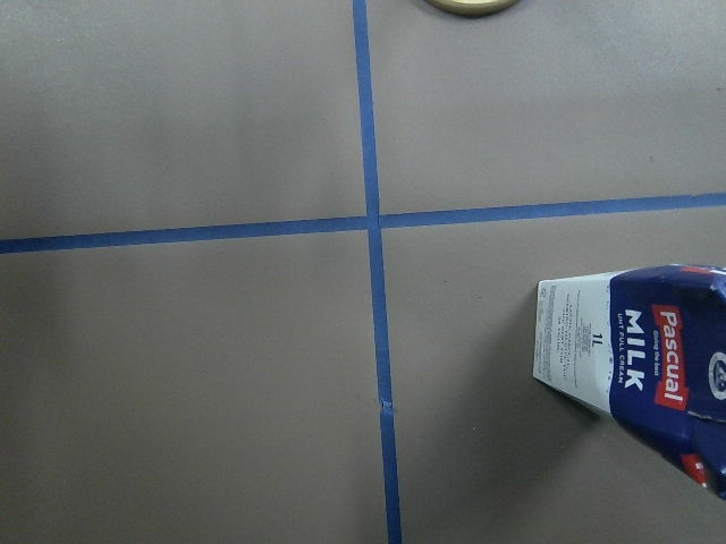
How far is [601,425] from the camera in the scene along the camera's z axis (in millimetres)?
380

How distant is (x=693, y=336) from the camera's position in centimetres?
21.8

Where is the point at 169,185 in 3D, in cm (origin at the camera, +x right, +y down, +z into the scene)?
(-14.1, -6.5, 38.4)

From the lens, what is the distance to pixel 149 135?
38.5 cm

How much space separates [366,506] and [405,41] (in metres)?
0.338

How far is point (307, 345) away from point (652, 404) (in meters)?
0.223

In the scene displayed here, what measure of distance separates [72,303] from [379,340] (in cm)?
22.5

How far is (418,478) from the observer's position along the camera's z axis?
0.380m

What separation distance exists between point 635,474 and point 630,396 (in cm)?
16.4

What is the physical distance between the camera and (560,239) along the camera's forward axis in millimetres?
382

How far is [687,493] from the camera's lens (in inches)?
14.93

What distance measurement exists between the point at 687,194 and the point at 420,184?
0.638 feet

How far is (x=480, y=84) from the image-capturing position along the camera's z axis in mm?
384

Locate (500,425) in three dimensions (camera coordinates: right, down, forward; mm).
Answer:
(99, 109, 381)

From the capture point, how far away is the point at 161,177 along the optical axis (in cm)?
38.4

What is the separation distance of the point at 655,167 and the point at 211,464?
1.269 feet

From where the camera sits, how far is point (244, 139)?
38.4 centimetres

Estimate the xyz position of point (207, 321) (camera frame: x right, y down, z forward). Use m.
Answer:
(-0.113, 0.034, 0.383)
